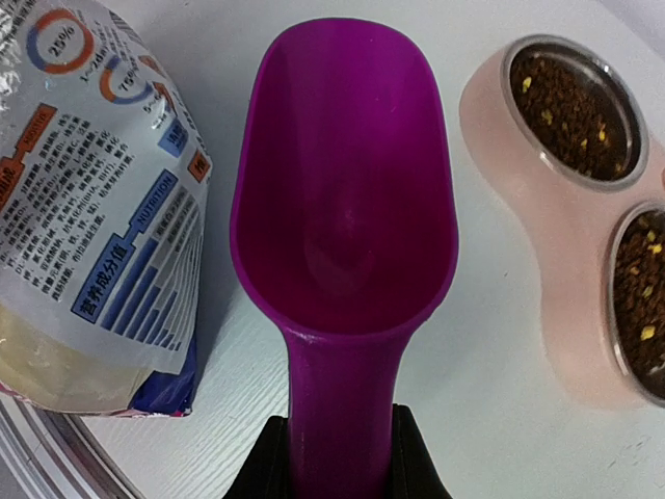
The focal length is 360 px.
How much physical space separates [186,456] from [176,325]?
12.0 cm

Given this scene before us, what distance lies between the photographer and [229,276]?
0.787ft

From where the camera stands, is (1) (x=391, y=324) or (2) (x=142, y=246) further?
(2) (x=142, y=246)

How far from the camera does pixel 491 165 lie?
23.1 centimetres

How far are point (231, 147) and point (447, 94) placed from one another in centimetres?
17.6

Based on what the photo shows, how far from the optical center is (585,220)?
0.592 ft

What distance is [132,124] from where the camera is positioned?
5.01 inches

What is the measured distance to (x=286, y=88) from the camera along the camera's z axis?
0.366 ft

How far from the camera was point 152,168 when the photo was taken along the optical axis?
0.13 meters

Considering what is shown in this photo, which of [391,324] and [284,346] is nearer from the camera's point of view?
[391,324]

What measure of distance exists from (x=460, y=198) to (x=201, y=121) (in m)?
0.21

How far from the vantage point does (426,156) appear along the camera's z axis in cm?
9.8

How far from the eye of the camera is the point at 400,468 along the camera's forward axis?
68 millimetres

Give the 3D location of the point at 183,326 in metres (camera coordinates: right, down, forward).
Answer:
(-0.078, 0.042, 0.182)

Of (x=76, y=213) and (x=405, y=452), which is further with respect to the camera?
(x=76, y=213)

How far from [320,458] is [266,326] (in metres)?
0.17

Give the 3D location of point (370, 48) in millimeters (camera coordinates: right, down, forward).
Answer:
(16, -71, 111)

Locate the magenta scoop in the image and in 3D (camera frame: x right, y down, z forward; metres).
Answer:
[343,207], at (0.006, -0.014, 0.118)
